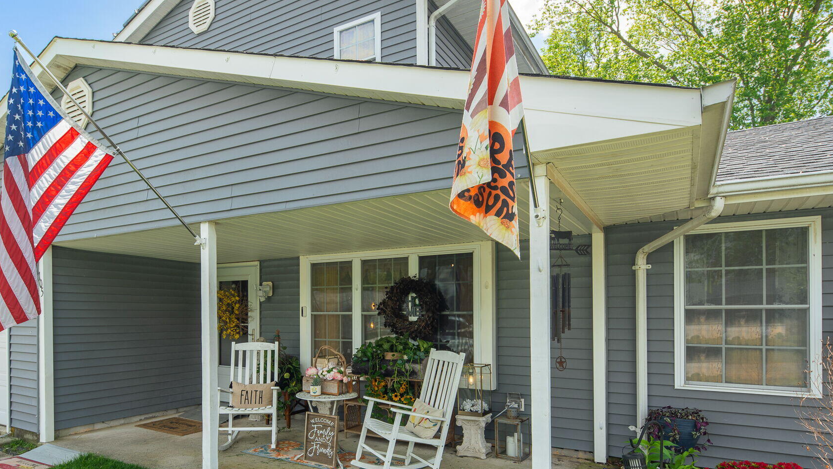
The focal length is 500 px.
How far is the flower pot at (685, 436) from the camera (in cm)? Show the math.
Edges: (685, 418), (685, 450)
Actual size ≈ 25.6 cm
Size in the image = 450 - 418 = 32 px
Distance = focal length * actual size / size in the image = 500 * 25.6 / 32 = 400.0 cm
